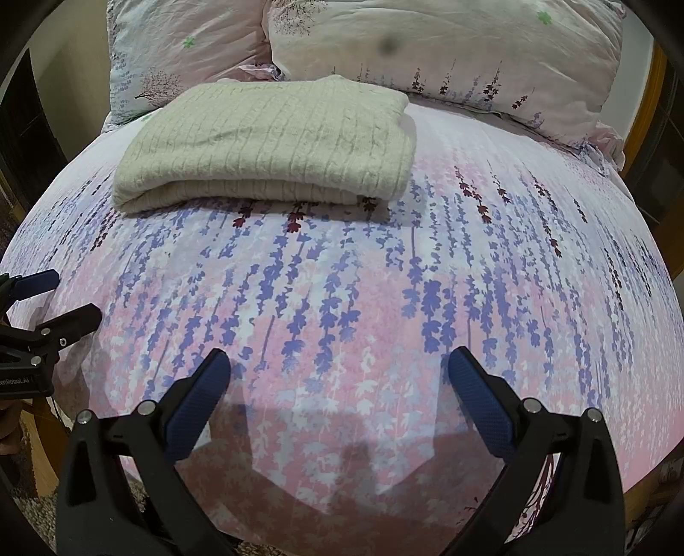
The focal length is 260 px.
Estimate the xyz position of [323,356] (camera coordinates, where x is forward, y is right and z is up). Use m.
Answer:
(0.113, -0.008, -0.034)

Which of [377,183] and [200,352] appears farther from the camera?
[377,183]

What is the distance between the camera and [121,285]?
4.94 inches

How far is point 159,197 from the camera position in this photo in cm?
15.3

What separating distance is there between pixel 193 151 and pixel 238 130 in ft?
0.112

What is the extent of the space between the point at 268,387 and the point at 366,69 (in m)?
0.366

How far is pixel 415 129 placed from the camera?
232 millimetres

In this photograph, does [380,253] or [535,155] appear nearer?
[380,253]

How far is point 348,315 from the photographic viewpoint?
0.406 feet

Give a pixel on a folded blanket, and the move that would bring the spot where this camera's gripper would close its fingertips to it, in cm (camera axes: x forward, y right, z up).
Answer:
(265, 145), offset (0.7, -4.6, 11.6)

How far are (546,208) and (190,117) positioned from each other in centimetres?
31.1

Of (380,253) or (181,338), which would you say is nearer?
(181,338)

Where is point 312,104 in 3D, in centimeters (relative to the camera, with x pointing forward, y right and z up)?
(15.9, -2.0, 12.7)

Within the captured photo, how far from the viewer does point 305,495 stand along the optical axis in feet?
0.260

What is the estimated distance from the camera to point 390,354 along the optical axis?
4.47 inches

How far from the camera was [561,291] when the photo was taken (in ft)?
0.426

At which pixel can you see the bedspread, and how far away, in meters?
[384, 299], 0.129 meters

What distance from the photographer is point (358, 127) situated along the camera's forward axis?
0.147 m

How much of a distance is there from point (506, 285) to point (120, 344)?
23.2cm
